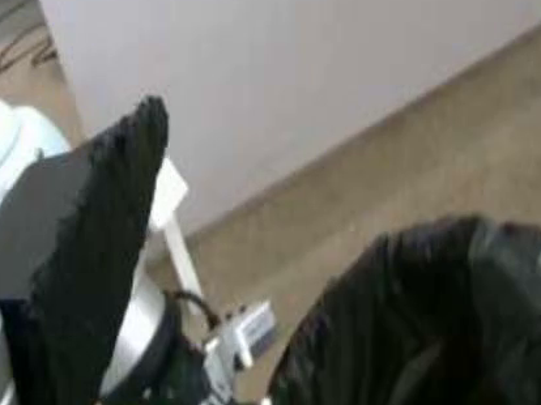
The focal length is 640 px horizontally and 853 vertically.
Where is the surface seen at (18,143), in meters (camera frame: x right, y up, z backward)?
(-0.154, 0.028, -0.408)

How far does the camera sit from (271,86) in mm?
1094

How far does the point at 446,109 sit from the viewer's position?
1.20m

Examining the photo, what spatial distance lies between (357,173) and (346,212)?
91 mm

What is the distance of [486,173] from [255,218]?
402 millimetres

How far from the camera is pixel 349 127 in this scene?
1.18m

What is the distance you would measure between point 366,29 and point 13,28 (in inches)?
63.56

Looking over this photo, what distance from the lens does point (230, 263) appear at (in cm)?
107.5

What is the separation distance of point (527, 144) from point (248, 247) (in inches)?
19.57

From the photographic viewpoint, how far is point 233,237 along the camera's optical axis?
1119 mm

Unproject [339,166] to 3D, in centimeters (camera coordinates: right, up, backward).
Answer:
(12.9, 5.1, -117.5)

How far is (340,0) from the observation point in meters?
1.09

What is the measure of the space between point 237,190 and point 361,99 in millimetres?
261

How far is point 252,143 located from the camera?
1.11 m

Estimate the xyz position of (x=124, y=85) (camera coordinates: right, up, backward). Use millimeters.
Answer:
(-223, 138, -1009)

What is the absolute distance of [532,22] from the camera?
1.27 metres

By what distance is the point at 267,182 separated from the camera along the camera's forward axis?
114.8cm
